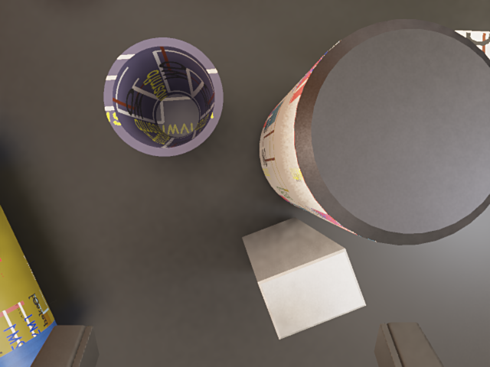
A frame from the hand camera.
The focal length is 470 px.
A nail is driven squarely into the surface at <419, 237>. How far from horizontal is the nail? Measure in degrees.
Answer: 45°.
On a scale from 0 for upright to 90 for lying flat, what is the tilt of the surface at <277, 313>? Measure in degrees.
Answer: 90°.
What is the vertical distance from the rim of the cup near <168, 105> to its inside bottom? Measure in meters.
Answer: 0.06 m.
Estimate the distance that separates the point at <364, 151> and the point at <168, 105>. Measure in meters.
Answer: 0.14 m.
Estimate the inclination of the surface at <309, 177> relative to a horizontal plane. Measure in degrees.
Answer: 45°.
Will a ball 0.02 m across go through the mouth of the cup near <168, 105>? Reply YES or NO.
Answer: YES.
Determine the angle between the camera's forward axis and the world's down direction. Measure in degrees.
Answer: 4°.
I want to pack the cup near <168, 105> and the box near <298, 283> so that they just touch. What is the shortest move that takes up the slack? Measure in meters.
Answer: 0.05 m.
